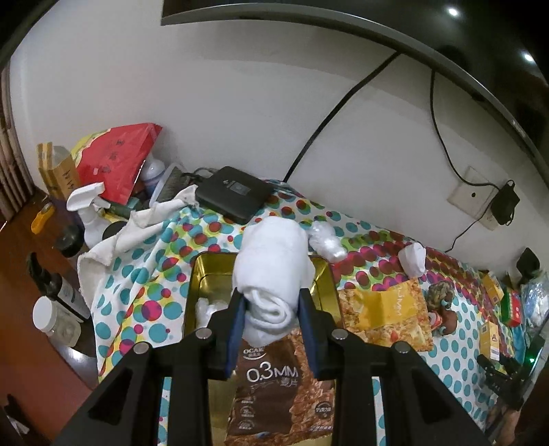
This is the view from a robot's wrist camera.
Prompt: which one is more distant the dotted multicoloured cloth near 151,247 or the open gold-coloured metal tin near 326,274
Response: The dotted multicoloured cloth.

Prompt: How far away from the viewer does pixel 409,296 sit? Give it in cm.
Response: 24.0 centimeters.

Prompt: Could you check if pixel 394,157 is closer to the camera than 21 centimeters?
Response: No.

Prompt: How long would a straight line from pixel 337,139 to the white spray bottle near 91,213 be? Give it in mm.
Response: 423 millimeters.

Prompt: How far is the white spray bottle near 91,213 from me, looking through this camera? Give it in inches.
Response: 10.0 inches.

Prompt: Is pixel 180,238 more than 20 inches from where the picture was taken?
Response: No.

